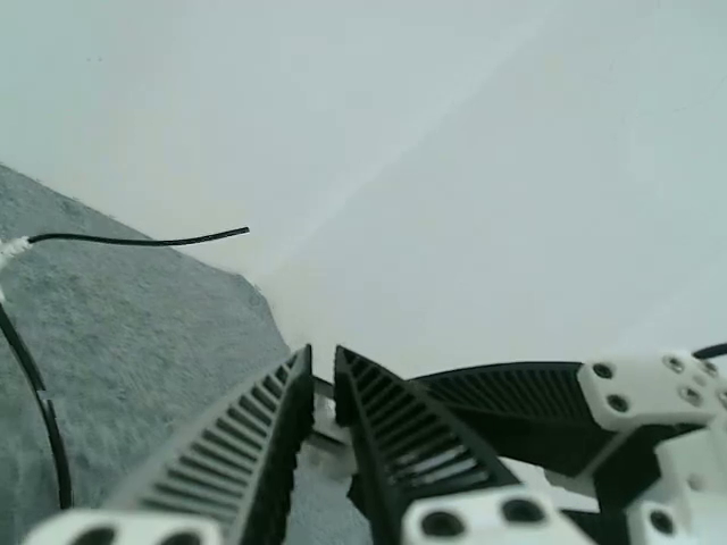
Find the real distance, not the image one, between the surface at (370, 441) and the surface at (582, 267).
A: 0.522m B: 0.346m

A: 0.522m

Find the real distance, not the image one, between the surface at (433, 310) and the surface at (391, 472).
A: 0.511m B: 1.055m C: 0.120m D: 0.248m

A: 0.511m

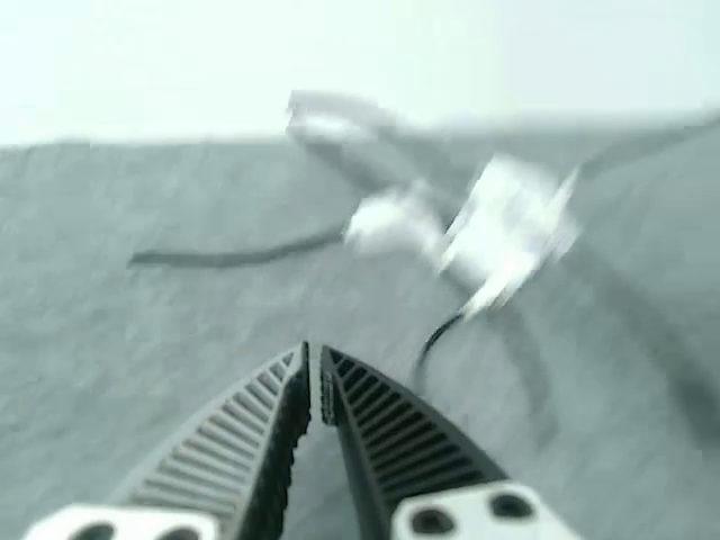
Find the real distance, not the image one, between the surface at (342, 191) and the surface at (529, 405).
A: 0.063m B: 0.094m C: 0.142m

C: 0.142m

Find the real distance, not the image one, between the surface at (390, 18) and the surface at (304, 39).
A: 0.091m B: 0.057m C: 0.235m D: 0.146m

A: 0.091m

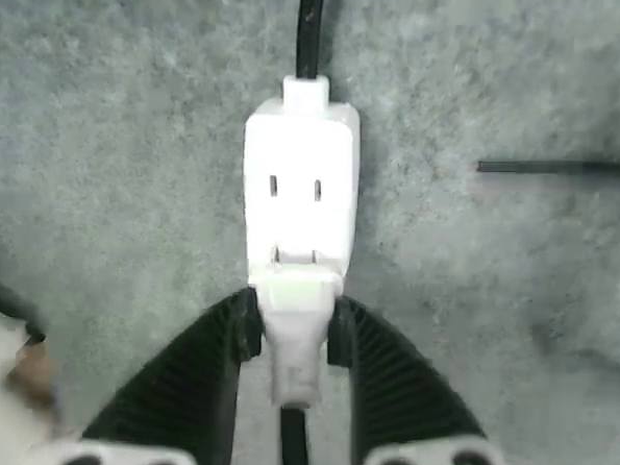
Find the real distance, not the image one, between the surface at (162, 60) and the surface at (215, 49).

0.016m.

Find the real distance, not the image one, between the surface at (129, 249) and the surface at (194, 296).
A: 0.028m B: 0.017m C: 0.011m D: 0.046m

A: 0.028m

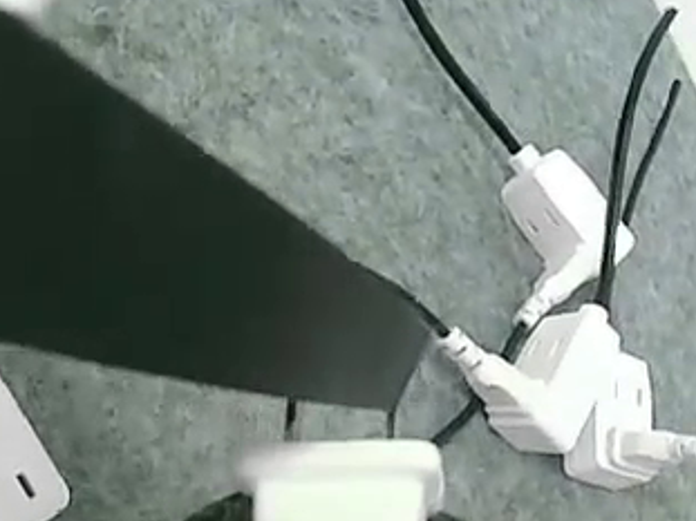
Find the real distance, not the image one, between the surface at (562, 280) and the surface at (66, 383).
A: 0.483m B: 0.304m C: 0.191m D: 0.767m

C: 0.191m

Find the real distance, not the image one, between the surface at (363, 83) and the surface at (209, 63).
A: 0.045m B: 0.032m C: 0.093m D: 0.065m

D: 0.065m

